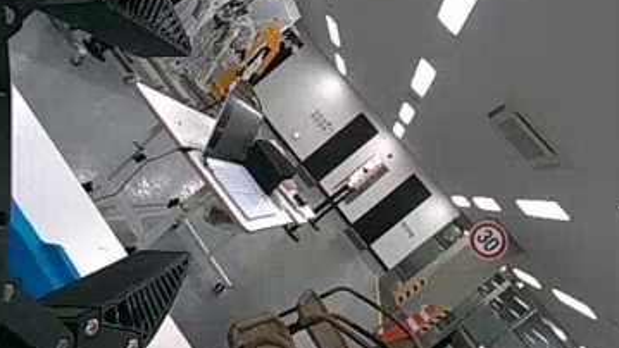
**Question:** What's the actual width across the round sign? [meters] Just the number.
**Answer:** 0.46

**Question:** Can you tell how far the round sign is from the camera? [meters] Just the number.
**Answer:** 4.51

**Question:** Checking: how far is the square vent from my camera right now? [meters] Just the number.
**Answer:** 3.92

